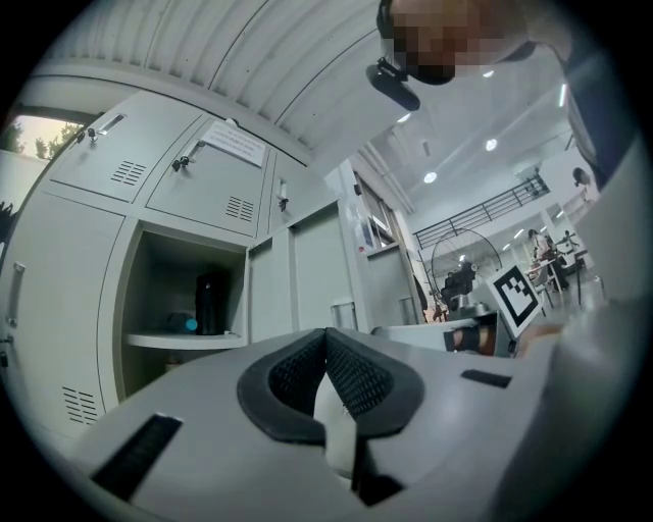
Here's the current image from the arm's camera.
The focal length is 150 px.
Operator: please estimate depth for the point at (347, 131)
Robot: 118.2 cm
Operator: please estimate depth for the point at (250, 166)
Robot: 42.6 cm
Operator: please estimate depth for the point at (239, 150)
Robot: 40.6 cm
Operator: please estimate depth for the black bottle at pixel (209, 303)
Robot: 39.3 cm
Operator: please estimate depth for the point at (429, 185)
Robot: 469.7 cm
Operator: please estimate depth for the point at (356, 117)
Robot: 113.5 cm
